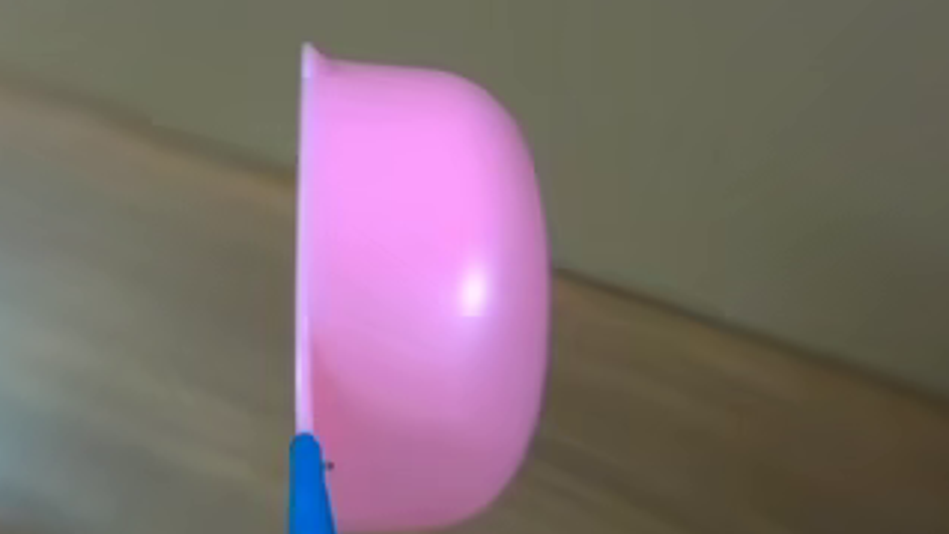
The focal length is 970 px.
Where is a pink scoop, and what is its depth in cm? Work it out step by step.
Position in the image: (419, 204)
Edge pixels: (422, 70), (422, 526)
Apparent size = 526 − 70 = 456 px
True size ≈ 6.6 cm
Depth = focal length × true size ÷ apparent size = 970 × 6.6 ÷ 456 = 14.0 cm
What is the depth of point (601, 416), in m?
0.490
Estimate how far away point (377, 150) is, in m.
0.132
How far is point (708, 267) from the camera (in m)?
0.487
